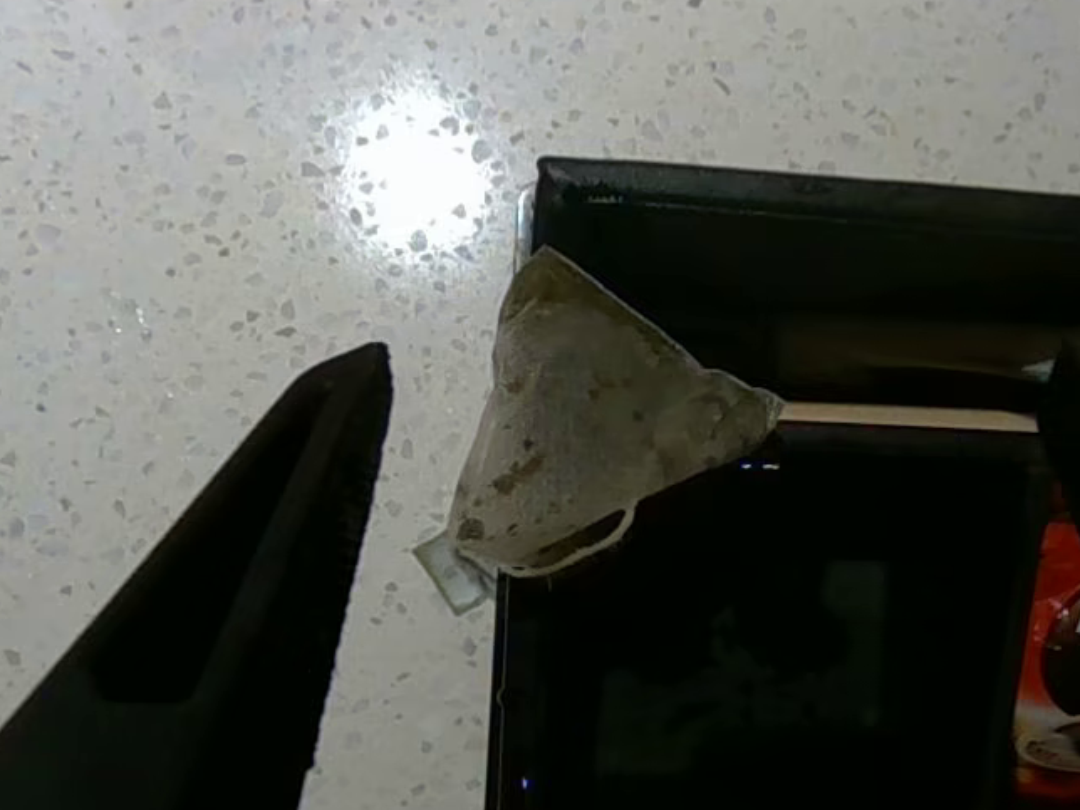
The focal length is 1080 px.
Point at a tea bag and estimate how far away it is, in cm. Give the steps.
Position in the image: (612, 420)
Endpoints: (501, 568), (658, 330)
Apparent size = sqrt((658 - 501)^2 + (568 - 330)^2) = 285 px
True size ≈ 3.8 cm
Distance = focal length * true size / apparent size = 1080 * 3.8 / 285 = 14.4 cm
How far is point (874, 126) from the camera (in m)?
0.250
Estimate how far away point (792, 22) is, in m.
0.245
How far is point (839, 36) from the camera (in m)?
0.247
